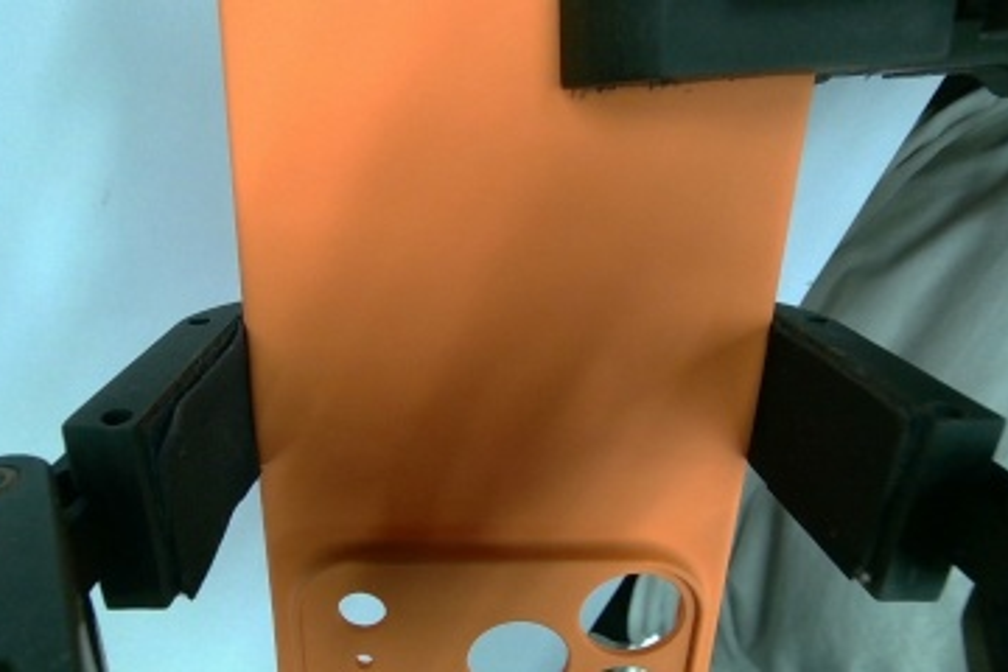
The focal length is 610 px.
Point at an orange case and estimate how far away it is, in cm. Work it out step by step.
Position in the image: (513, 233)
Opposite edges: (250, 336), (763, 336)
Span in pixels = 763 − 250 = 513 px
Physical span ≈ 6.8 cm
Distance = focal length × physical span ÷ span in pixels = 610 × 6.8 ÷ 513 = 8.1 cm
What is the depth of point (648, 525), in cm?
8.8
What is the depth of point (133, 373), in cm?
7.2
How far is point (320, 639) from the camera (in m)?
0.090
